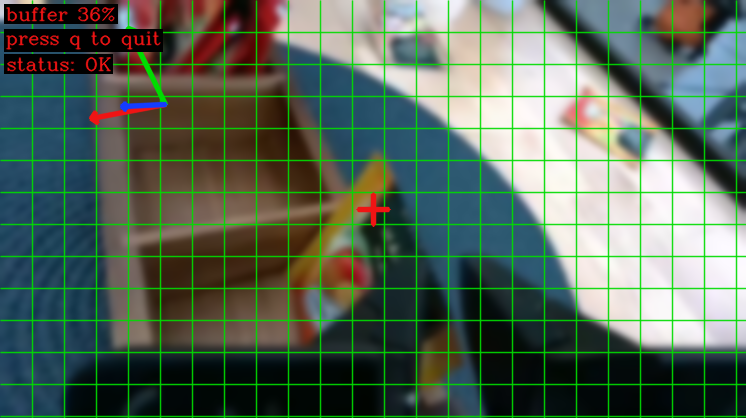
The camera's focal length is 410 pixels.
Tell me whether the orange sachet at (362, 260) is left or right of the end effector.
left

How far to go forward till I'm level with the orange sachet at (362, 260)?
roughly 1.9 cm

